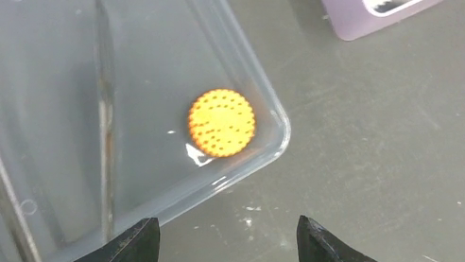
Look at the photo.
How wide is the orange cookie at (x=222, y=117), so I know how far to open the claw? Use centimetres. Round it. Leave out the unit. 5
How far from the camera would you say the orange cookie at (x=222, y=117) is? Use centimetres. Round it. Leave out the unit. 26
